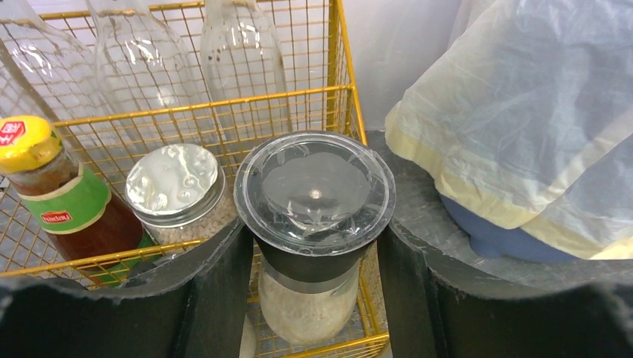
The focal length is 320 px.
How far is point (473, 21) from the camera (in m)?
0.220
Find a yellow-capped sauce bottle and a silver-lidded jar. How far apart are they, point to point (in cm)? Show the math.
Yellow-capped sauce bottle: pixel (89, 221), depth ≈ 19.9 cm
Silver-lidded jar: pixel (178, 197), depth ≈ 18.8 cm
Offset across the image ≈ 6.4 cm
Depth offset = 19.9 - 18.8 = 1.1 cm
Straight-line distance = √(offset across the image² + depth offset²) = √(6.4² + 1.1²) = 6.5 cm
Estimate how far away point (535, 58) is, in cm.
18.1
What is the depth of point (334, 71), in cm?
29.5
